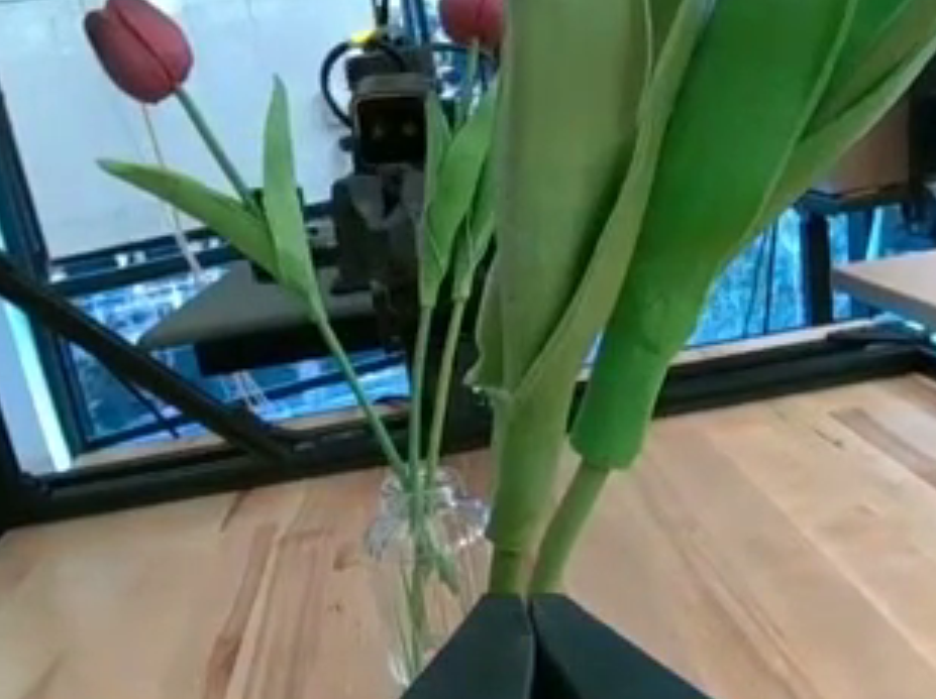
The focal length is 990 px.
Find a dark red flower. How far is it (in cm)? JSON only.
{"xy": [137, 40], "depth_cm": 41.2}
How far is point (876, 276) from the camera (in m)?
1.128
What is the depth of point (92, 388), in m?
3.470
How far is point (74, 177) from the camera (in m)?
3.048
